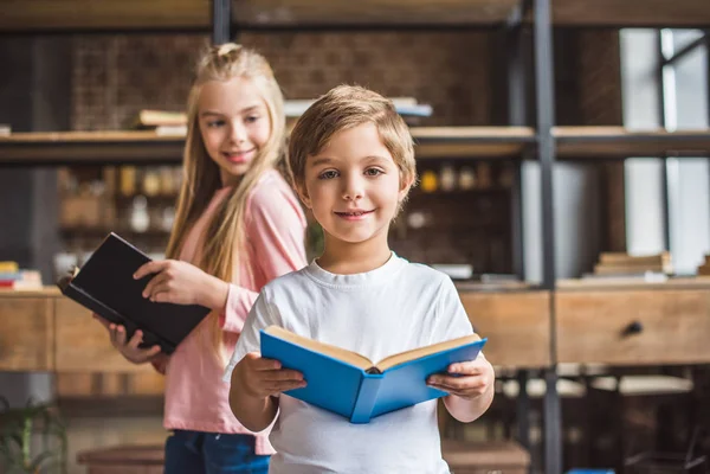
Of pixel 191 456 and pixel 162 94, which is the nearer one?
pixel 191 456

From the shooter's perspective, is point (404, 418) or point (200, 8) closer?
point (404, 418)

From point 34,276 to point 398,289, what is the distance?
64.9 inches

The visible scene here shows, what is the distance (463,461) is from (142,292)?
4.12 feet

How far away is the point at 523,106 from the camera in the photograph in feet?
9.30

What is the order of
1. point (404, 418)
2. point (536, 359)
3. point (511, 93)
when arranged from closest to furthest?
point (404, 418) < point (536, 359) < point (511, 93)

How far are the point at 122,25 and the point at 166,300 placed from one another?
1.58 meters

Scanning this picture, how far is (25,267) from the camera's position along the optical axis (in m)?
5.97

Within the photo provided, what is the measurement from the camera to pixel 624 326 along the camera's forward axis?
2270 millimetres

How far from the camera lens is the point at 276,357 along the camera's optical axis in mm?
952

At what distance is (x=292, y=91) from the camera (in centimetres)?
748

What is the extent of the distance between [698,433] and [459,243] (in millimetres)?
4305

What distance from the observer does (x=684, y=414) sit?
3.59m

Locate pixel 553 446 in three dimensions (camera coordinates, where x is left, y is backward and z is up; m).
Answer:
(-0.56, -2.26, -0.59)

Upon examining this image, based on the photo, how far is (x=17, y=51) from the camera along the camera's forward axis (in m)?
6.06

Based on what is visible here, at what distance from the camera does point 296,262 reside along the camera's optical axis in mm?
1387

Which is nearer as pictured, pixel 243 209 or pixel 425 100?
pixel 243 209

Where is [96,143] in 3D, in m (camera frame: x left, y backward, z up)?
(0.75, -2.34, 0.27)

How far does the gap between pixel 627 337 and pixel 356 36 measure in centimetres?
571

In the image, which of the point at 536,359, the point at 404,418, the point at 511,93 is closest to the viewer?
the point at 404,418

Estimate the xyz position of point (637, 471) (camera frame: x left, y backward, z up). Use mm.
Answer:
(-1200, -3426, -994)

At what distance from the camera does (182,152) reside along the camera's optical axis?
2.44 m

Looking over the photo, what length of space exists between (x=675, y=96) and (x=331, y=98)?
18.8 ft
